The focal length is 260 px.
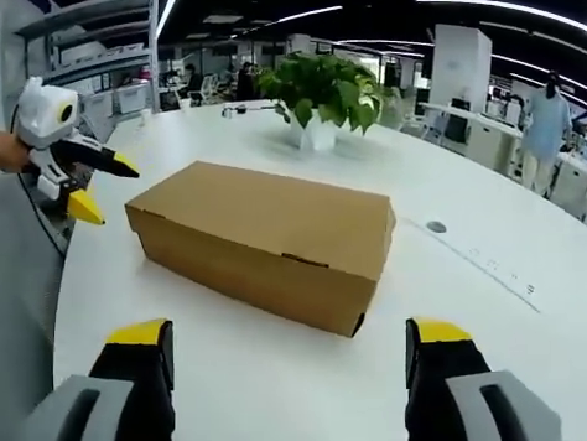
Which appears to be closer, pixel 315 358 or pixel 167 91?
pixel 315 358

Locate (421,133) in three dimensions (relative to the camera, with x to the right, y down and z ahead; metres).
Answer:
(2.150, -1.435, 3.815)

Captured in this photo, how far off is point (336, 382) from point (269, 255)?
132mm

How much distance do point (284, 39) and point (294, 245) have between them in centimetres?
734.6

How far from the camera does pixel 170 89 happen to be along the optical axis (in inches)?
183.29

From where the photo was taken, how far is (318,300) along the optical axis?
0.23 m

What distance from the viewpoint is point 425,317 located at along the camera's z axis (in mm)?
261

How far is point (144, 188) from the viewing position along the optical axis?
51.4 cm

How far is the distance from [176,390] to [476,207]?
2.066 ft

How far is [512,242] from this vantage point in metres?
0.38

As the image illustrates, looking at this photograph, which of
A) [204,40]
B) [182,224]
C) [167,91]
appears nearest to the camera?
[182,224]

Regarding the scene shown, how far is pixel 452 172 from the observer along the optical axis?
0.66 m

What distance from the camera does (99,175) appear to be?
58.2cm

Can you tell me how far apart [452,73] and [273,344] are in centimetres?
595.3

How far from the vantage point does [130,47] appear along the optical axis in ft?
7.61

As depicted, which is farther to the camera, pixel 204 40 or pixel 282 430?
pixel 204 40

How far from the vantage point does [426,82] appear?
191.70 inches

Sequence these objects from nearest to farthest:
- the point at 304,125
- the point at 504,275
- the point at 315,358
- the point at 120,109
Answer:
1. the point at 315,358
2. the point at 504,275
3. the point at 304,125
4. the point at 120,109

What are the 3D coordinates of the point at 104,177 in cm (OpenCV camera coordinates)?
(-51.3, -11.1, 56.9)

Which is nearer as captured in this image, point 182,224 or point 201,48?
point 182,224

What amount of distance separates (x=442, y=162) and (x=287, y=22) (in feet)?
22.53

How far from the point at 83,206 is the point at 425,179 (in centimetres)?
69.2

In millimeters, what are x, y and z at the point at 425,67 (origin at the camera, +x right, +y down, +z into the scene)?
(3085, -3496, 4723)
